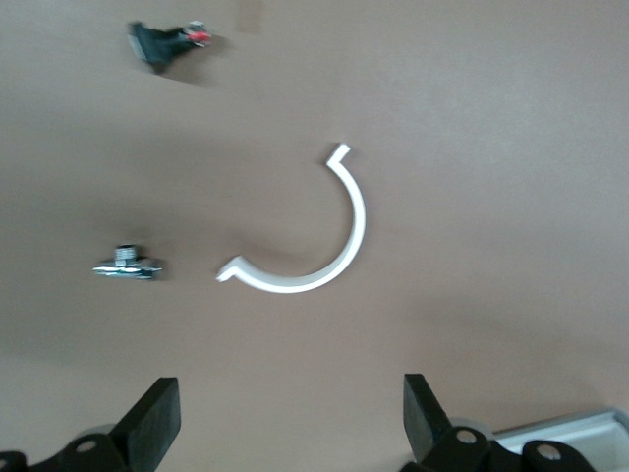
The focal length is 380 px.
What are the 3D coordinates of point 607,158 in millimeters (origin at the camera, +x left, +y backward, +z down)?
(-314, -408, -88)

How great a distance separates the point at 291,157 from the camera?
1.299ft

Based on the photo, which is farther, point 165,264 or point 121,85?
point 165,264

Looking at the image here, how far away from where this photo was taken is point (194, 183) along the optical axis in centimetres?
40.1

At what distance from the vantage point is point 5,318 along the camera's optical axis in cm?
43.9

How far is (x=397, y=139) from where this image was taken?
39.4 cm

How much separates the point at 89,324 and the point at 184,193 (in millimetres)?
200

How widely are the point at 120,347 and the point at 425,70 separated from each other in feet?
1.516

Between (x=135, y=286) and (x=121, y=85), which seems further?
(x=135, y=286)

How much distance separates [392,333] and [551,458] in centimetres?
37.7

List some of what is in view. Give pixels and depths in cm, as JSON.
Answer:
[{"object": "metal fitting", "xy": [129, 267], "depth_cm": 41.1}]

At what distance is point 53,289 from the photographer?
43.1cm

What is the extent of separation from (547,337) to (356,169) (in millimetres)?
323

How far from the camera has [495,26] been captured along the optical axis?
365mm

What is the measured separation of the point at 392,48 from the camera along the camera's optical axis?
1.208 feet

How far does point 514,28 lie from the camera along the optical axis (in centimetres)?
36.6

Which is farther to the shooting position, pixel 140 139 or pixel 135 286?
pixel 135 286

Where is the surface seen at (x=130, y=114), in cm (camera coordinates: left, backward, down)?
(18.7, -37.8, -12.6)
